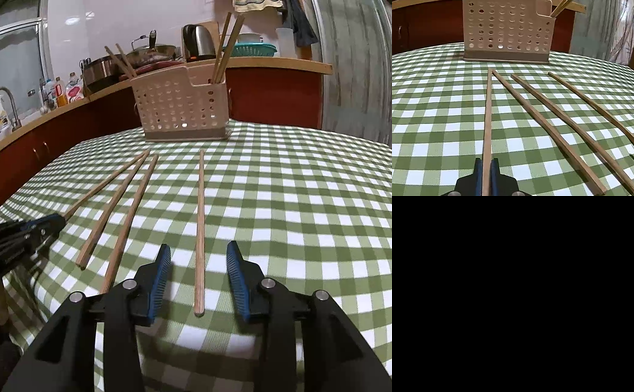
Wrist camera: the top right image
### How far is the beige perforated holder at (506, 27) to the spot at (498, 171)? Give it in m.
About 0.274 metres, straight-line.

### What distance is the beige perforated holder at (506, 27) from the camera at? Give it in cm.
Roughly 30.2 centimetres from the viewpoint.

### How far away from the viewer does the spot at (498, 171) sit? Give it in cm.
Looks like 9.6 centimetres.

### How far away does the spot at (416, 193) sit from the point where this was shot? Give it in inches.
That's 3.6 inches.

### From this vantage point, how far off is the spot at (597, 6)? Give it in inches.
55.2 inches or so.

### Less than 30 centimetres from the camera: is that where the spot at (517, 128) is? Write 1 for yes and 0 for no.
1

